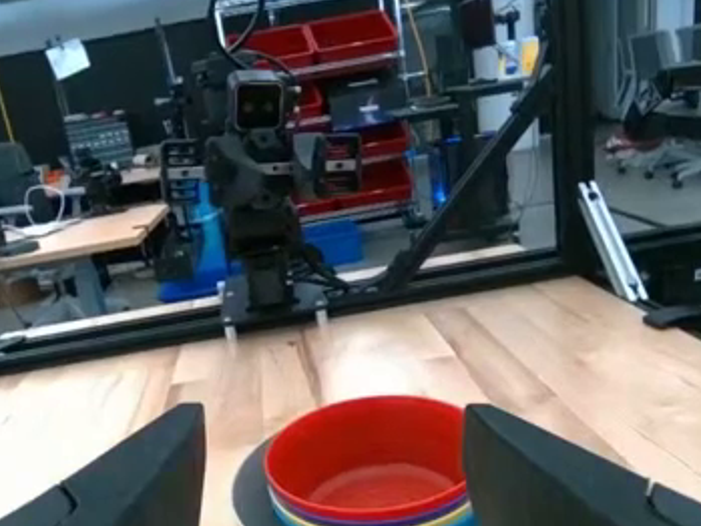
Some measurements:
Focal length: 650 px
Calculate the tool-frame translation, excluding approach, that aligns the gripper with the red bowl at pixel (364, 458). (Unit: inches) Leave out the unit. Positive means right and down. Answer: [1.6, 6.2]
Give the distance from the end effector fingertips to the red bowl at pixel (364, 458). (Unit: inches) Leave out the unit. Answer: 11.7
